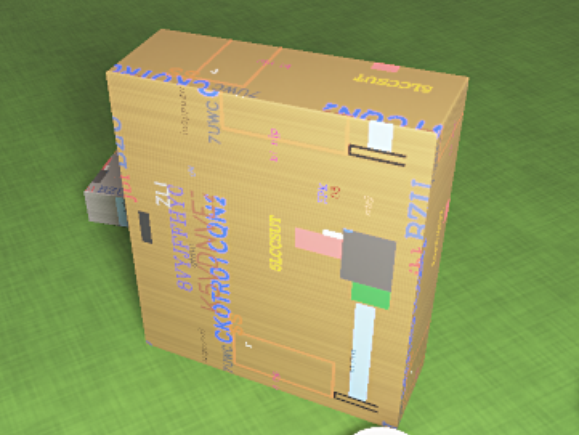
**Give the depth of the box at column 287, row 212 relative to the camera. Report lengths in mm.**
429 mm

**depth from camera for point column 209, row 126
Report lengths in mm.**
417 mm

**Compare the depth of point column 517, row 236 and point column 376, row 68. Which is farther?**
Point column 517, row 236

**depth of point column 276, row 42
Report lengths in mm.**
938 mm

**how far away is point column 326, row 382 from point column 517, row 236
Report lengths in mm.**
233 mm

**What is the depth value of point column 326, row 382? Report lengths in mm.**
494 mm

